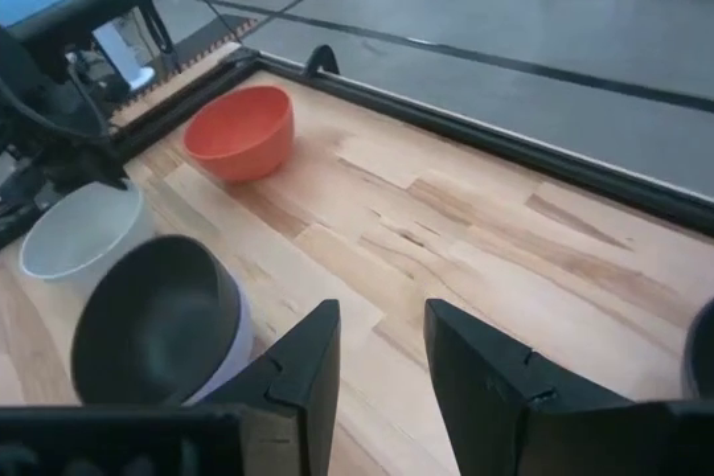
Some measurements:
Could you work out how far sideways the hand must move to line up with the black bowl at (156, 329)? Use m. Reply in plain English.
Close to 0.170m to the left.

For alignment with the black bowl at (156, 329), how much vertical motion in the tool frame does the gripper need? Use m. Reply in plain English.
Shift 0.147m down to line up.

Please estimate how far the black bowl at (156, 329) lies ahead of the gripper tips along its pointing axis. Use m. Reply in plain English.
Approximately 0.223m.

